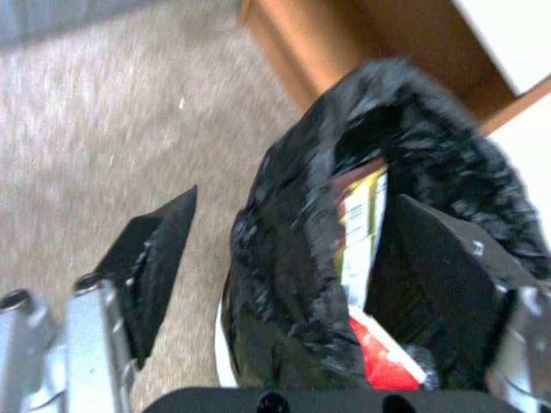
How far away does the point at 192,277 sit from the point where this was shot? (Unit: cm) Roughly 36.0 cm from the viewpoint.
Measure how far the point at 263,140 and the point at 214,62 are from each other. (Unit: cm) About 13.4 cm apart.
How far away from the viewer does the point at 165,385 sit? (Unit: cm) Approximately 31.1 cm.
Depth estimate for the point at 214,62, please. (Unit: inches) I'd say 19.3 in.
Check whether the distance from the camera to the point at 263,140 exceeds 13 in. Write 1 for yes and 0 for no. 1
